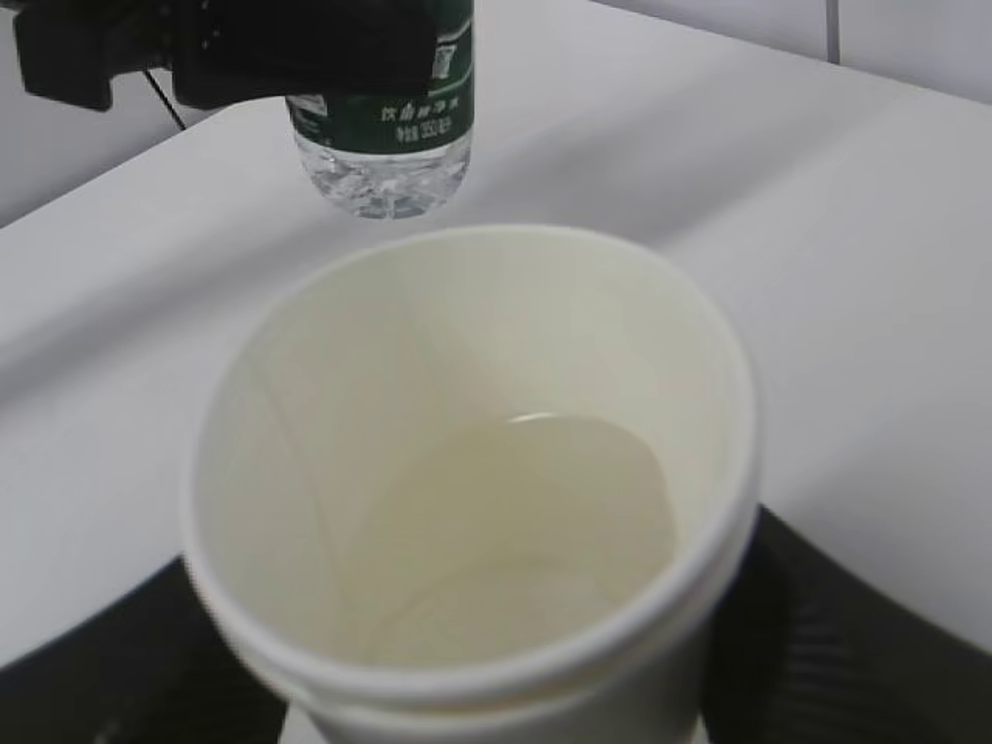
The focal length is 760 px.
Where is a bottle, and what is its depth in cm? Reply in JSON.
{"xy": [388, 155], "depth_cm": 25.9}
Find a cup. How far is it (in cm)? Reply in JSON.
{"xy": [436, 337], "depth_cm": 12.3}
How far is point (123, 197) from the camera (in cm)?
61.1
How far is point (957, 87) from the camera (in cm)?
34.8
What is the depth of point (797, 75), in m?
0.40
